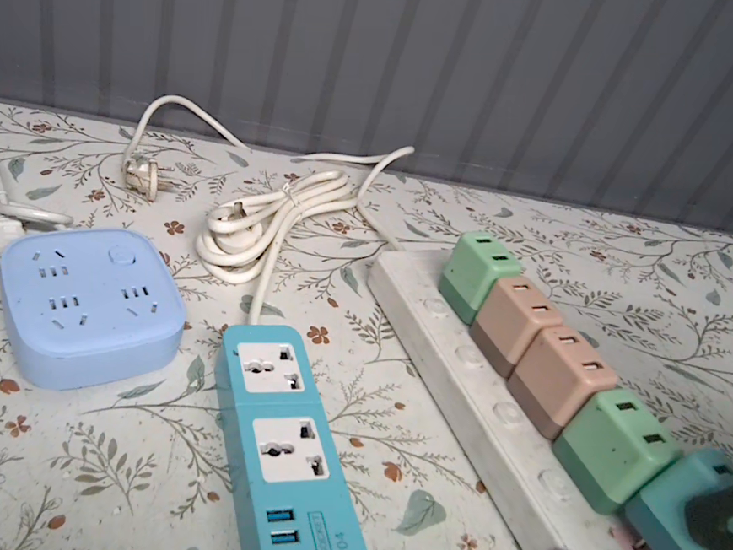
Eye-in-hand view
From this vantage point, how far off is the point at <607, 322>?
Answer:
approx. 51.9 cm
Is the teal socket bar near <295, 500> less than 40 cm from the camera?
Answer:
yes
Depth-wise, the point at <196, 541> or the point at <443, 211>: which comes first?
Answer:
the point at <196, 541>
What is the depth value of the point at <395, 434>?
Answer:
approx. 35.5 cm
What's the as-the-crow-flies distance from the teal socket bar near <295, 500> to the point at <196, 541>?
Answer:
approx. 5.2 cm
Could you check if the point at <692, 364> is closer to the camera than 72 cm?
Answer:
yes
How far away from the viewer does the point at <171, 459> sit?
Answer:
approx. 28.9 cm
